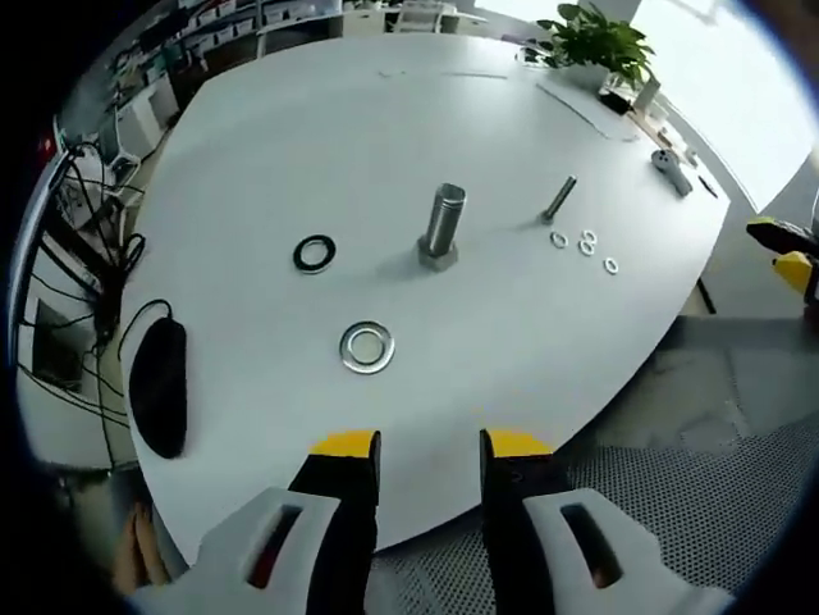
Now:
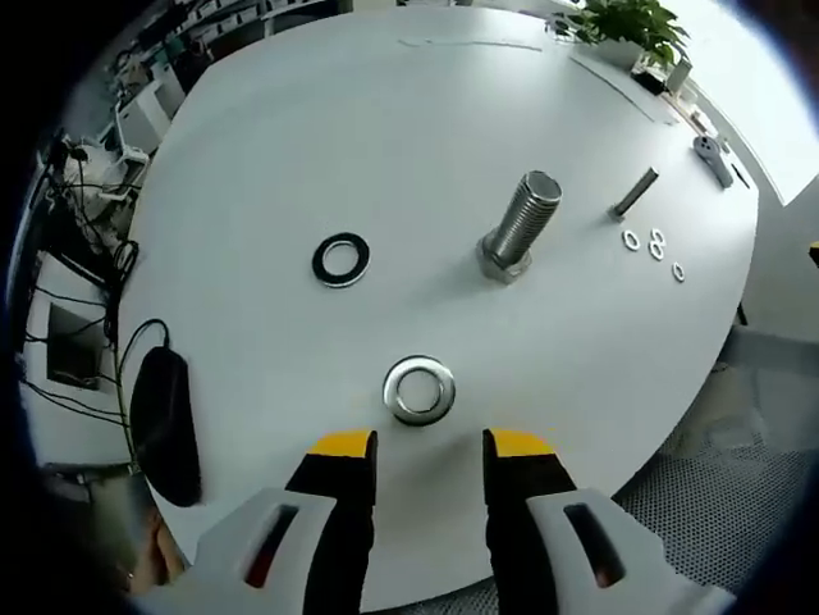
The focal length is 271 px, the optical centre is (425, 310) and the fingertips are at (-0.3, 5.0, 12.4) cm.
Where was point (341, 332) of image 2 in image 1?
[311, 307]
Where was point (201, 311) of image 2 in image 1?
[200, 294]
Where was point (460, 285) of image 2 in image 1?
[401, 270]
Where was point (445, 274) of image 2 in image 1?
[392, 263]
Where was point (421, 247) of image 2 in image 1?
[375, 244]
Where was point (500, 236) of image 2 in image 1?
[430, 233]
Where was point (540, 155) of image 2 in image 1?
[489, 174]
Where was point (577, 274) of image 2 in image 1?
[502, 266]
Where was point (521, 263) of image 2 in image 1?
[449, 254]
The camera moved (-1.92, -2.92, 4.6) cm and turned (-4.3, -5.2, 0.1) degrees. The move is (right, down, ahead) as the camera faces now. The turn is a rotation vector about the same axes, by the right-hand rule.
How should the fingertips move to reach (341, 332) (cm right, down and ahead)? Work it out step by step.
Match in image 1: (311, 307)
Lens distortion: small
With the camera's turn undone = (311, 307) rotated by (4.3, 5.2, -0.1) degrees = (339, 287)
Parallax in y = 287 − 332 = -45 px
Pixels from centre = 287 − 310 = -23 px
Depth = (focal length × move down − pixels from centre × move ahead) / parallax = (271 × (-2.92) − (-23) × 4.6) / (-45) = (-791.32 − (-105.8)) / (-45) = -685.52 / (-45) = 15.2 cm
Right of the camera ≈ -4.9 cm
Down from the camera ≈ 1.3 cm
From the fingertips = (right, down, depth) − fingertips = (-4.9, 1.3, 15.2) − (-0.3, 5.0, 12.4) = (-4.6, -3.7, 2.8) cm
Would closing now pinch that exact spot? no
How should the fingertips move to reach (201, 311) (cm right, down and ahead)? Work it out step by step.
Match in image 1: (200, 294)
Lens distortion: too large to triangulate
Estimated depth ≈ 14.1 cm
Right of the camera ≈ -15.7 cm
Down from the camera ≈ 0.1 cm
From the fingertips = (right, down, depth) − fingertips = (-15.7, 0.1, 14.1) − (-0.3, 5.0, 12.4) = (-15.4, -4.9, 1.7) cm
Would closing now pinch that exact spot? no
